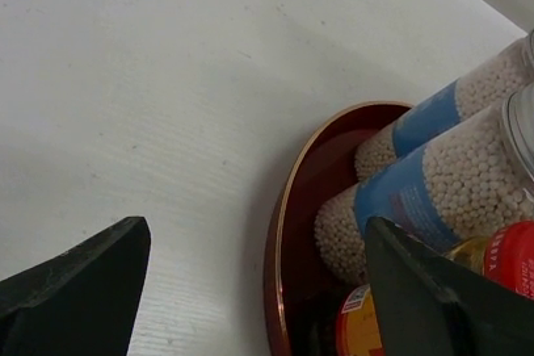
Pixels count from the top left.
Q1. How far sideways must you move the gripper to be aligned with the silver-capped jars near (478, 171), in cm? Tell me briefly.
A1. Estimate: 9.5 centimeters right.

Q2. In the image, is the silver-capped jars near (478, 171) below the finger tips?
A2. No.

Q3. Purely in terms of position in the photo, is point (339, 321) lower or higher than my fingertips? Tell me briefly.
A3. Point (339, 321) is lower in the photo.

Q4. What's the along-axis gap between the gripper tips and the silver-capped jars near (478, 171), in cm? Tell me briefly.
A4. 5.9 centimeters along the approach axis.

